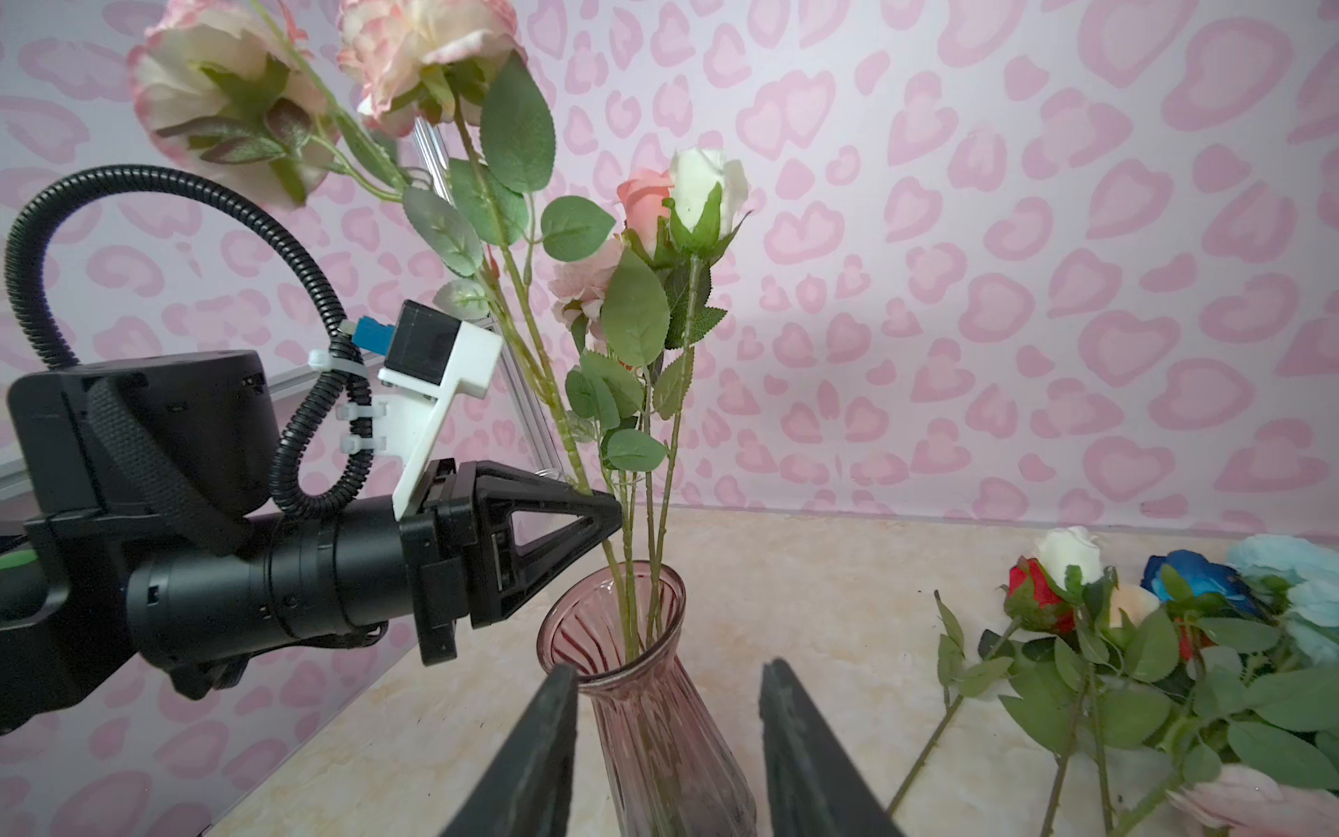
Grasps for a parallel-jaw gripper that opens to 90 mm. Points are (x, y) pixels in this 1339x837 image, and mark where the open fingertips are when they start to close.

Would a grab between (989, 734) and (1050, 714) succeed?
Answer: No

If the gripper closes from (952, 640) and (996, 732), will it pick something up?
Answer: No

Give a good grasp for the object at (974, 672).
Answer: [[928, 630], [996, 714]]

